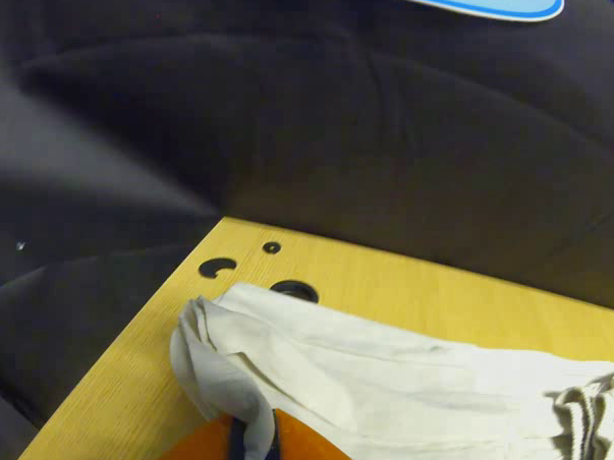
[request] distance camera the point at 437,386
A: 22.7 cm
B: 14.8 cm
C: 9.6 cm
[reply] A
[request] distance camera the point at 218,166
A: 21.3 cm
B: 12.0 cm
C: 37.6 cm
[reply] C
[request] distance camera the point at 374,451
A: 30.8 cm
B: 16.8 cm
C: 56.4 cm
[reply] B
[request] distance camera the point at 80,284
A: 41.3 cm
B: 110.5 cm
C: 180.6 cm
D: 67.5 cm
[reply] A
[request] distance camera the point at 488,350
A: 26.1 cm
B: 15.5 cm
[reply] A
